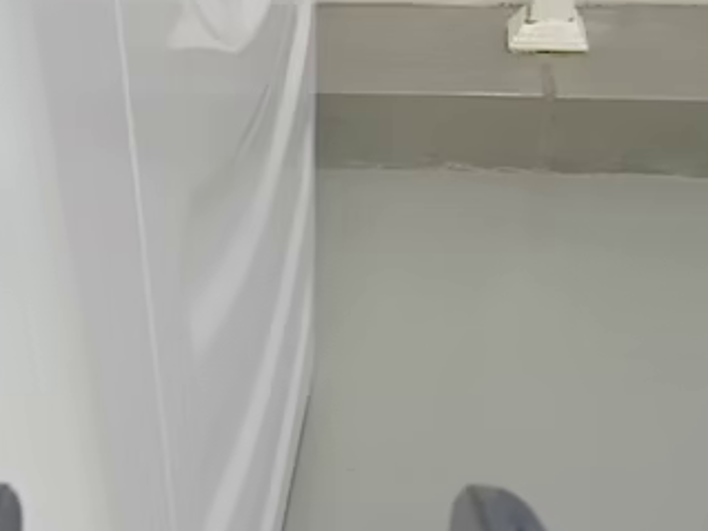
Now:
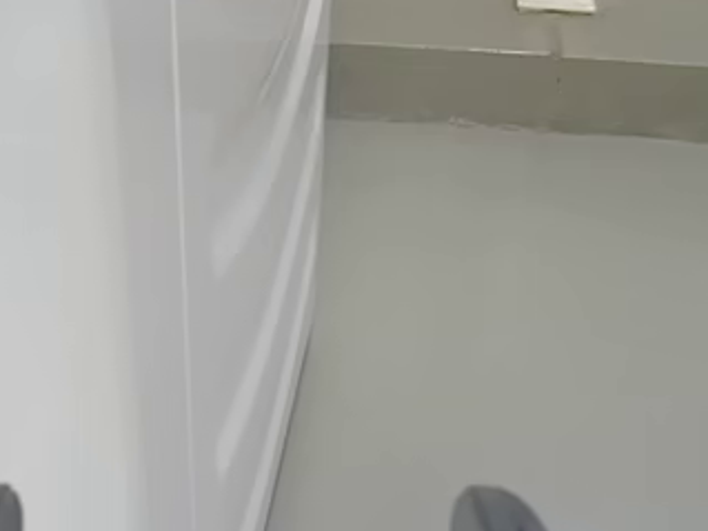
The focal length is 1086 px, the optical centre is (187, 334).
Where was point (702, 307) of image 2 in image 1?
out of view
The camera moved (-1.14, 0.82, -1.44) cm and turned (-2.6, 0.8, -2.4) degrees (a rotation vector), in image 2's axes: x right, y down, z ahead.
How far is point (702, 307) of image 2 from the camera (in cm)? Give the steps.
In image 1: out of view, so can't triangulate
Estimated depth ~ 73.5 cm
